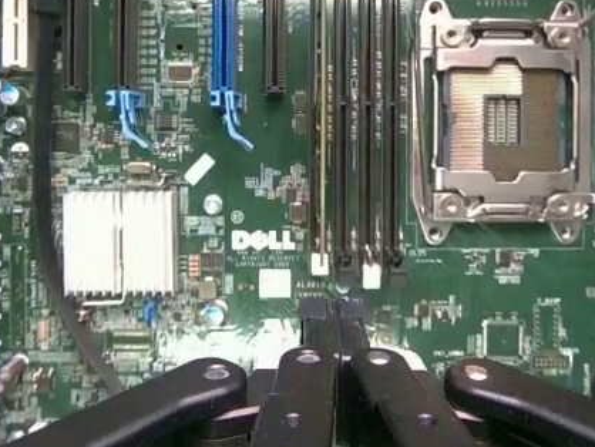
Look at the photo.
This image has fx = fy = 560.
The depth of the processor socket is 0.233 m.
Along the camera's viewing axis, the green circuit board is 0.235 m out.
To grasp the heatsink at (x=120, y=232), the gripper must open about 0.045 m.
